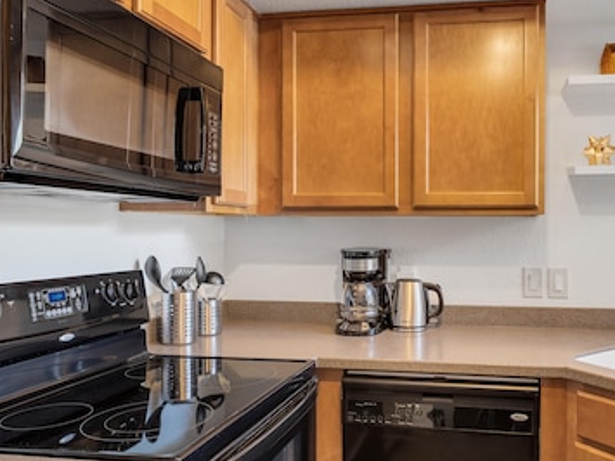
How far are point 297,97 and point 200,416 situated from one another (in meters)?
1.31

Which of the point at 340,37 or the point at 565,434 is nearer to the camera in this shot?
the point at 565,434

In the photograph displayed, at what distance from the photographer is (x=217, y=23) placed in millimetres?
1963

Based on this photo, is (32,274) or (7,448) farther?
(32,274)

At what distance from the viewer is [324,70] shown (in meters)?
2.24

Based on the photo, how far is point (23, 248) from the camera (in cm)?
161

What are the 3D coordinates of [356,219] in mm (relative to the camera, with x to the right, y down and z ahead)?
(200, -44, 2504)

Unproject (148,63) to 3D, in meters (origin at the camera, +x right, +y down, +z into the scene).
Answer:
(-0.36, -0.38, 1.47)

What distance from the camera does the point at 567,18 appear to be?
2217mm

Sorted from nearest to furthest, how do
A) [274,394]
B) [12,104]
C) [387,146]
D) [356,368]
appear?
1. [12,104]
2. [274,394]
3. [356,368]
4. [387,146]

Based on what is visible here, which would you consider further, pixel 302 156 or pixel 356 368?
pixel 302 156

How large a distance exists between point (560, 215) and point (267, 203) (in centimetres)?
111

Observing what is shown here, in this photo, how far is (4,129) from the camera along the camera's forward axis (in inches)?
42.4

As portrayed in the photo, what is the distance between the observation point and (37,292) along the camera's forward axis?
1521mm

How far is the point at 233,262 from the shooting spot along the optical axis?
2655 millimetres

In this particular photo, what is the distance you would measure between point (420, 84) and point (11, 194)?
1315 mm

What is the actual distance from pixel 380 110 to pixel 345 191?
311 mm

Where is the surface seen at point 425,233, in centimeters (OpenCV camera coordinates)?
(47, 1, 244)

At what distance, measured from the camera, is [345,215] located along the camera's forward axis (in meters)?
2.37

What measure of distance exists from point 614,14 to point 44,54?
191cm

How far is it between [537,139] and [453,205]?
36 cm

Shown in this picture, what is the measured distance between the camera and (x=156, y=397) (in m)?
1.47

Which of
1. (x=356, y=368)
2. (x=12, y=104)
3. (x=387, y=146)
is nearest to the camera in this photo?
(x=12, y=104)
